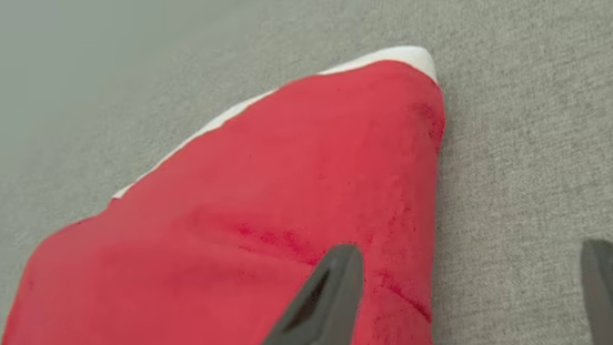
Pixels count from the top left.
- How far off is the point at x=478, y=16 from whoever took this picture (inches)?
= 8.5
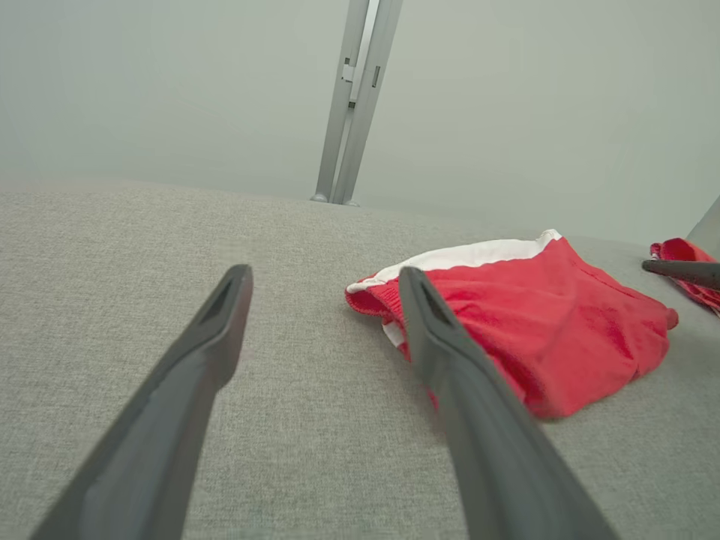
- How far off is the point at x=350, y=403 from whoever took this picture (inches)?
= 8.6
